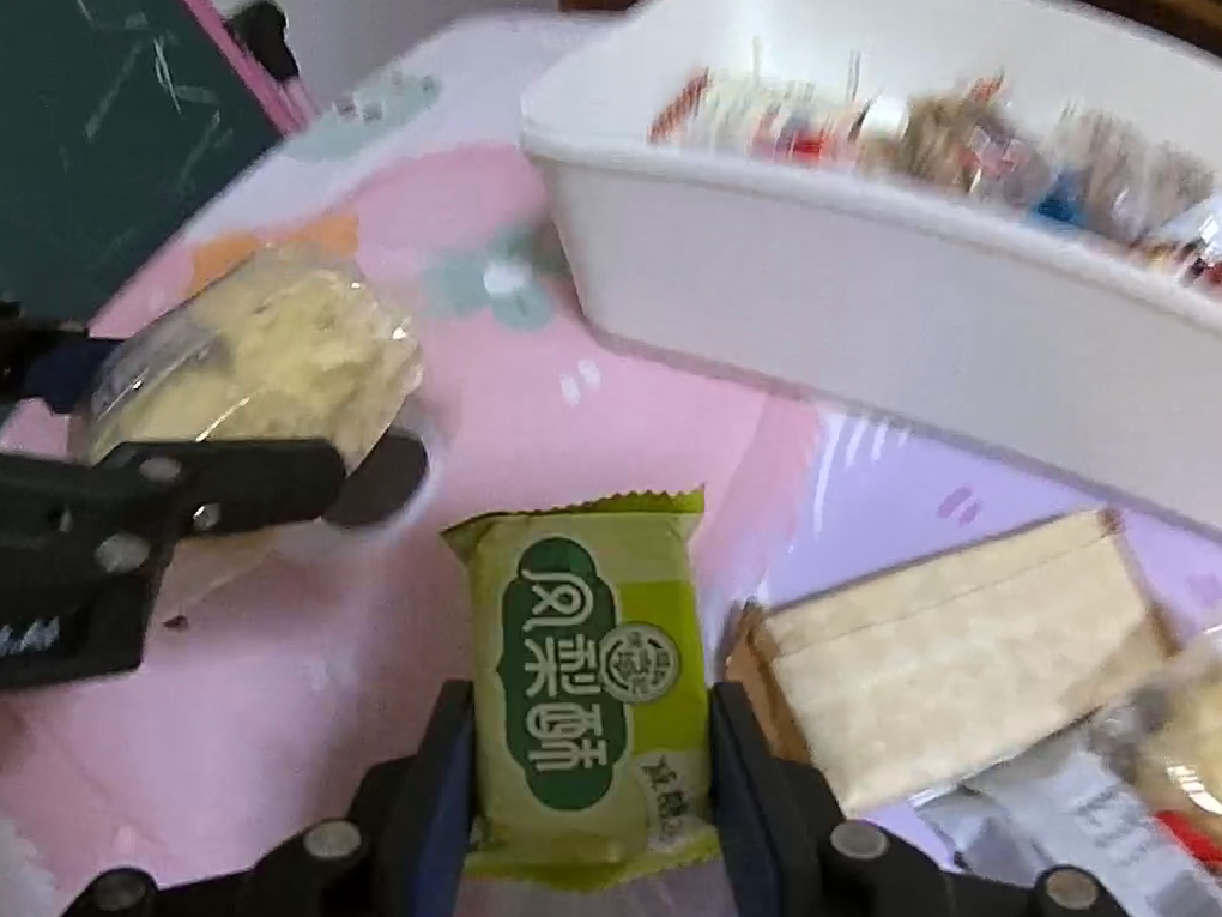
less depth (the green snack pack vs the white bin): the green snack pack
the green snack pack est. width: 3 cm
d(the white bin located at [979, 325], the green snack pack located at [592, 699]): 14 cm
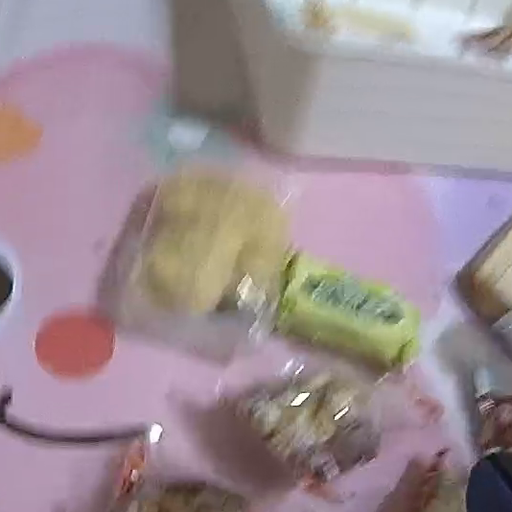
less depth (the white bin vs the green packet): the green packet
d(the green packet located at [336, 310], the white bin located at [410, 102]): 13 cm
